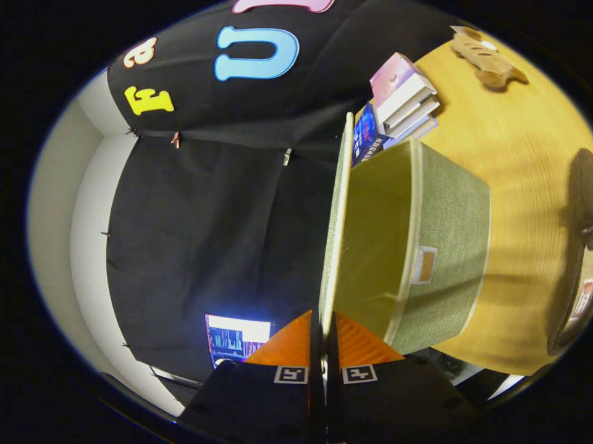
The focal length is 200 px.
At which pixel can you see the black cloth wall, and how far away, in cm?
(202, 216), 99.2 cm

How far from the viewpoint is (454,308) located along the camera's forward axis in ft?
0.51

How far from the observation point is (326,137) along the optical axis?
0.98 meters

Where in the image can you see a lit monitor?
(236, 338)

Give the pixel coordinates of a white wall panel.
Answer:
(57, 209)

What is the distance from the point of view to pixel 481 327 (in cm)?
14.7

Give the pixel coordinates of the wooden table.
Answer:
(516, 153)

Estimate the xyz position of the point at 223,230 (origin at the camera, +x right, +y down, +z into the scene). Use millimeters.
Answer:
(-375, 46, 999)

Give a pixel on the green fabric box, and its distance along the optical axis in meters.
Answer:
(450, 246), 0.143 meters

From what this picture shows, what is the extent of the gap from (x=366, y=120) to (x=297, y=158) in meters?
0.65

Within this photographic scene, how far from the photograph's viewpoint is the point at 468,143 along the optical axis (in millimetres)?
228

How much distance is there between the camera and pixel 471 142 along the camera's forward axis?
220mm

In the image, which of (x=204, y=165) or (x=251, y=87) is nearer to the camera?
(x=251, y=87)

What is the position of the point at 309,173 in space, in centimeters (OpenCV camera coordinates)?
(6.8, -31.0, 110.0)

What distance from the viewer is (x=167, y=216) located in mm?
965

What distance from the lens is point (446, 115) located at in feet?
0.90

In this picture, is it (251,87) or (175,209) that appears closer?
(251,87)

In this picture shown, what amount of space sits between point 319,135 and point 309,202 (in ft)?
1.38

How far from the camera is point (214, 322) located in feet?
2.75

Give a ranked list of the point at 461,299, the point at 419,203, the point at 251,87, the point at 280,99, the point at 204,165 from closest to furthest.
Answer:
the point at 419,203 < the point at 461,299 < the point at 251,87 < the point at 280,99 < the point at 204,165

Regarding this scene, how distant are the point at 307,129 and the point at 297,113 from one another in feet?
0.42

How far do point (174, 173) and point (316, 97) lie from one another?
0.88m
